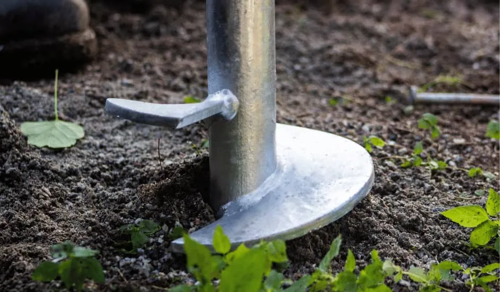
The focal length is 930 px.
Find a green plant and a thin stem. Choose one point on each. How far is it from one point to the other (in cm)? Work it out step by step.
Green plant: pixel (52, 130), depth ≈ 98.9 cm
Thin stem: pixel (55, 95), depth ≈ 104.1 cm
Difference in the image plane ≈ 4.0 cm
Depth difference = 104.1 − 98.9 = 5.2 cm
Straight-line distance = √(difference in the image plane² + depth difference²) = √(4.0² + 5.2²) = 6.6 cm
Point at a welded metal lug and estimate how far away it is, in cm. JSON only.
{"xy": [175, 110], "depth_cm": 75.0}
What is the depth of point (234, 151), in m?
0.806
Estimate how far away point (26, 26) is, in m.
1.168
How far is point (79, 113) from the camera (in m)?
1.071
